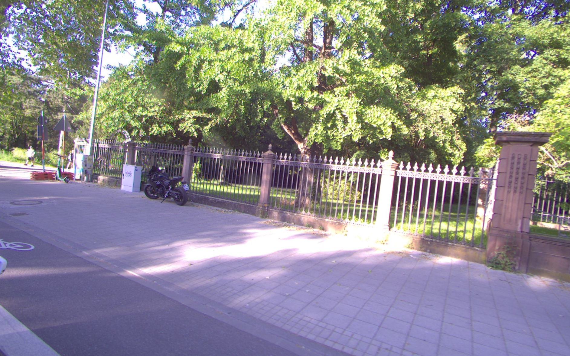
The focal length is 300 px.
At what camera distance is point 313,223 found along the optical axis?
8.39 m

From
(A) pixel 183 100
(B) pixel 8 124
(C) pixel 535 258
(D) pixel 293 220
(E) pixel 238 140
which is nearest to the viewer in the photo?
(C) pixel 535 258

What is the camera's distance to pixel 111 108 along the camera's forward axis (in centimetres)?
1654

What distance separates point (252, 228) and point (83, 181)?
11.3 m

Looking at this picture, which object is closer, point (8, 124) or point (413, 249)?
point (413, 249)

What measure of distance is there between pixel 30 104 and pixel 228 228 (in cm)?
7538

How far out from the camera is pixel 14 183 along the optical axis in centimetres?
1198

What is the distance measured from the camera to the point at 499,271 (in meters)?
5.90

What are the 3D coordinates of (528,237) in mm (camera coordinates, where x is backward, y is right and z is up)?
(-5882, 4846, -1145)

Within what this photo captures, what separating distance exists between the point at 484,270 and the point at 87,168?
16.0 metres

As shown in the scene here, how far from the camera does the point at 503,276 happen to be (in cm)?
553

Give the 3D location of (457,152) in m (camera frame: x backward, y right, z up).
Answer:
(-9.40, 5.44, 0.77)

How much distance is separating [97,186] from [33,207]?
5054mm

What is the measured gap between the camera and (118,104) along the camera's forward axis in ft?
49.6

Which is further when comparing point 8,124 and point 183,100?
point 8,124

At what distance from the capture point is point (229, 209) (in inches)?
393

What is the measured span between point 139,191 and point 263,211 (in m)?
6.25

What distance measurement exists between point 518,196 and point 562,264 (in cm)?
142

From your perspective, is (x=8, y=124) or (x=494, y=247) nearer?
(x=494, y=247)

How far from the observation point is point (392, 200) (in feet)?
24.4

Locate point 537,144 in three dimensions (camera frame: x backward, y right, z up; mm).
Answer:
(-5899, 4999, 644)

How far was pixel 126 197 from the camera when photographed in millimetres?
10685

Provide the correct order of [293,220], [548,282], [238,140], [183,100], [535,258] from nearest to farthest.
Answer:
[548,282] < [535,258] < [293,220] < [183,100] < [238,140]
